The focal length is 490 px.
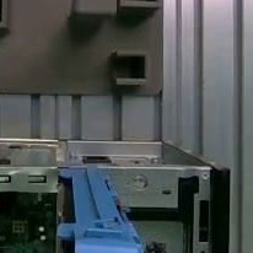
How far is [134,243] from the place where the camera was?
13.7 centimetres

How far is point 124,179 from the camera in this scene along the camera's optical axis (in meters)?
0.310

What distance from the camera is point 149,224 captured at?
1.074 feet

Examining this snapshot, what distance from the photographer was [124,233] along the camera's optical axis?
147 mm

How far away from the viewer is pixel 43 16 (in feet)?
1.478

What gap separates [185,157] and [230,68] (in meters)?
0.147

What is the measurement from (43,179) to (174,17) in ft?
0.801

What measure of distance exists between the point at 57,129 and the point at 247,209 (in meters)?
0.202

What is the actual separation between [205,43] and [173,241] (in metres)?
0.223

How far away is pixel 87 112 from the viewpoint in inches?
18.53

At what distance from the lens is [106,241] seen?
0.455ft

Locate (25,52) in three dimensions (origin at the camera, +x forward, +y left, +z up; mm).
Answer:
(451, 96, 70)

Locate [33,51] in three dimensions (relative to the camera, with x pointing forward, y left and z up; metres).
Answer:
(0.452, 0.088, 0.072)

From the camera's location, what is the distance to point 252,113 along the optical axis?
0.494 m

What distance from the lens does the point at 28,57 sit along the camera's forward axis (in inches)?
17.81

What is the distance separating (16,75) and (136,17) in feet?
0.420

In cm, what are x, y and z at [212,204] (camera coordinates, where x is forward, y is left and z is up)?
(32.2, -5.4, -4.9)

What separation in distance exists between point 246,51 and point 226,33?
0.084 feet
